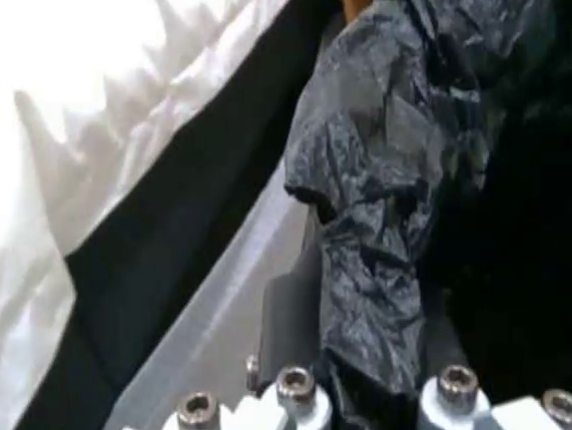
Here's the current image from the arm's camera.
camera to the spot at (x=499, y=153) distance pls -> 16.4cm.
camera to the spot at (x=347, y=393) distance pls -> 10.5cm.
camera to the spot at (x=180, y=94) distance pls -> 48.9cm.
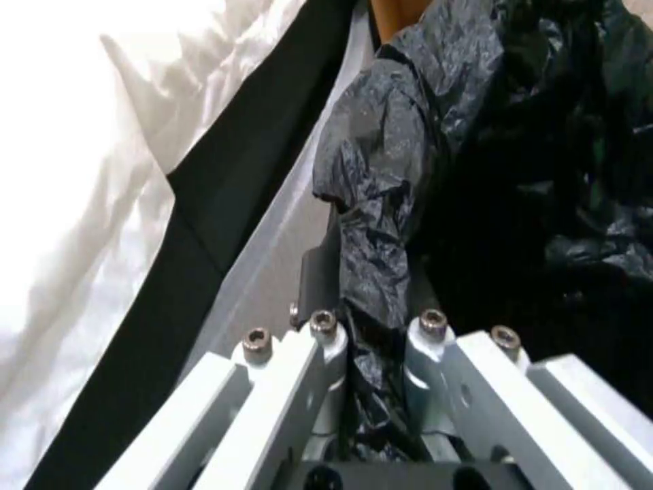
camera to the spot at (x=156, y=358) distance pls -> 33.7cm.
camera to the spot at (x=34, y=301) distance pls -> 20.6cm.
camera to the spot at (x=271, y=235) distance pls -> 47.5cm.
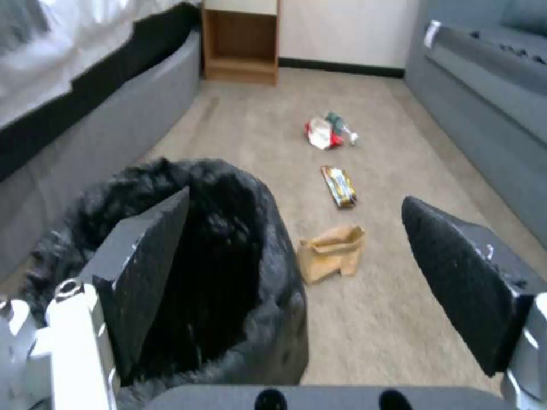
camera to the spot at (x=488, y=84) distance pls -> 98.0cm.
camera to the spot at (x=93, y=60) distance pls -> 65.2cm.
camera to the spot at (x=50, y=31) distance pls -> 48.1cm.
